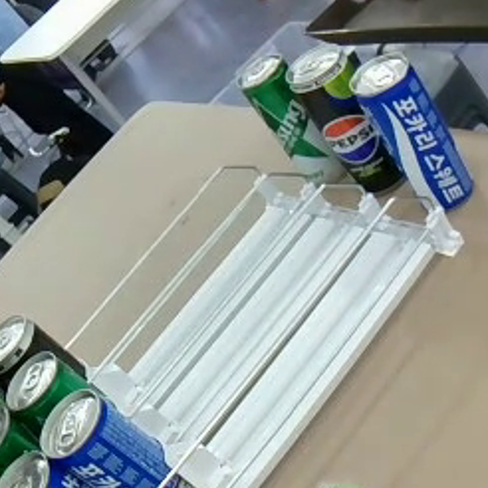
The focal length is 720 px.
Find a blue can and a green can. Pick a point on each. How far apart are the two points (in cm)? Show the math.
Blue can: pixel (389, 90), depth: about 49.8 cm
Green can: pixel (266, 86), depth: about 62.5 cm
Offset across the image: about 8.6 cm
Depth offset = 62.5 - 49.8 = 12.7 cm
Straight-line distance = sqrt(offset across the image^2 + depth offset^2) = sqrt(8.6^2 + 12.7^2) = 15.3 cm
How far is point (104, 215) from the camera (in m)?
0.967
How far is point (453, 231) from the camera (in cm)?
53.0
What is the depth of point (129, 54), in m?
4.186
